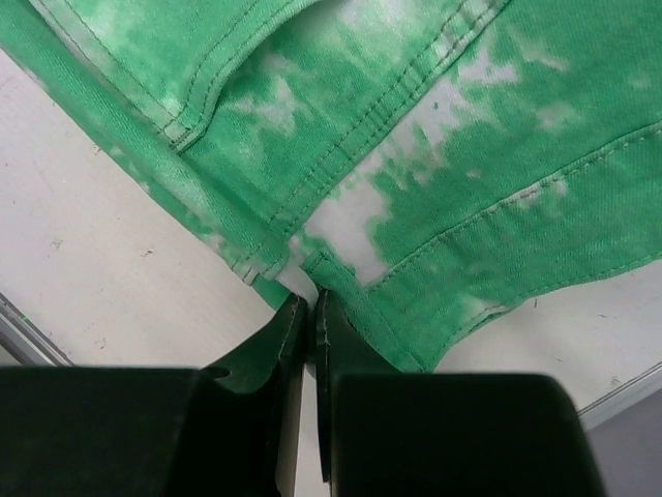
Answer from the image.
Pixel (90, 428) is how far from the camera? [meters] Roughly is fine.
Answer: It's roughly 0.03 m from the lens.
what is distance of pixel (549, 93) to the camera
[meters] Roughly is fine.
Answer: It's roughly 0.12 m from the lens.
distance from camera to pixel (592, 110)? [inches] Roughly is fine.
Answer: I'd say 5 in.
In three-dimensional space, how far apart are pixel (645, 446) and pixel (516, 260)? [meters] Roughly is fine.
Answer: Looks like 0.12 m.
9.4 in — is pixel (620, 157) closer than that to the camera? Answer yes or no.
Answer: Yes.
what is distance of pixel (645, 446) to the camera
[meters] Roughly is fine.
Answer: About 0.17 m.
